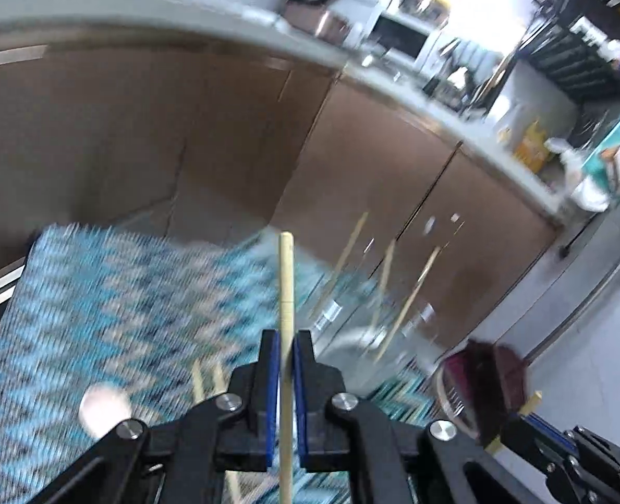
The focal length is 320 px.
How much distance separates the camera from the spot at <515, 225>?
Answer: 88.0 cm
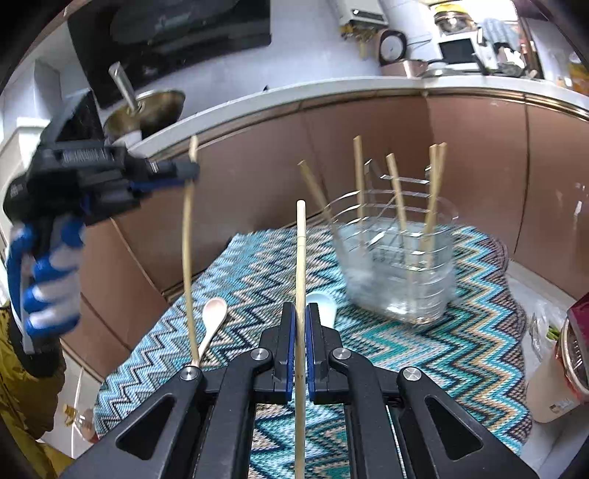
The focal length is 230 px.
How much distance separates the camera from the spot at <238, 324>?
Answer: 32.9 cm
